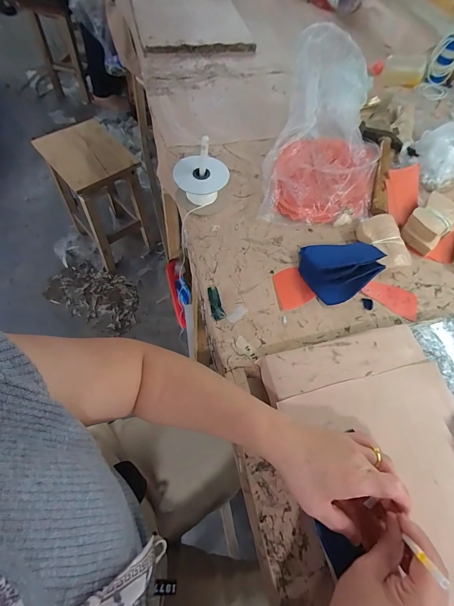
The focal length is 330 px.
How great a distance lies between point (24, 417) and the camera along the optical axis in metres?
0.239

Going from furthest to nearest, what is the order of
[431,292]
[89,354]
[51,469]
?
[431,292] → [89,354] → [51,469]

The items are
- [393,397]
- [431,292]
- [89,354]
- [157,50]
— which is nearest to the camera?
[89,354]

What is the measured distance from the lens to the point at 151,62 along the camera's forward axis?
2.620ft

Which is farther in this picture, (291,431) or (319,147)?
(319,147)

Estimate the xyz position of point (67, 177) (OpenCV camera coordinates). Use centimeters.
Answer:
(-49.4, -39.0, 101.1)

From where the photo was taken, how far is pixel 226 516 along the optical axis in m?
0.841

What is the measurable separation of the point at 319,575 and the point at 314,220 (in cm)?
48.0

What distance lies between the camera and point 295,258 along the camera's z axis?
53.1 centimetres

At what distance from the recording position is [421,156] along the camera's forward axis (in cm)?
65.2

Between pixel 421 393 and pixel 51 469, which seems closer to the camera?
pixel 51 469

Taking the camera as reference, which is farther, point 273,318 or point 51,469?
point 273,318

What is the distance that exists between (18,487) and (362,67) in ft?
2.559

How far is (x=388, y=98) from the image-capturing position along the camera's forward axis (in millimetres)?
770

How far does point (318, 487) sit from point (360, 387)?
0.476ft

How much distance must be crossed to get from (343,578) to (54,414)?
0.281 m

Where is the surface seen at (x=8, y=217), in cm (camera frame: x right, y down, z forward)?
(-97.2, -37.7, 145.0)

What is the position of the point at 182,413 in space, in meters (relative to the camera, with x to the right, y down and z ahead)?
(-0.050, 0.125, 0.368)

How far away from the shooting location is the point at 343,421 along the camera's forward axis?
1.263 feet

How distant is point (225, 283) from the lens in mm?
496

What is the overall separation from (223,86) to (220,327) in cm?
63.0

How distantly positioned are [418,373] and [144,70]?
877mm

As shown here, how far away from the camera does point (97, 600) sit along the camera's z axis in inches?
9.43
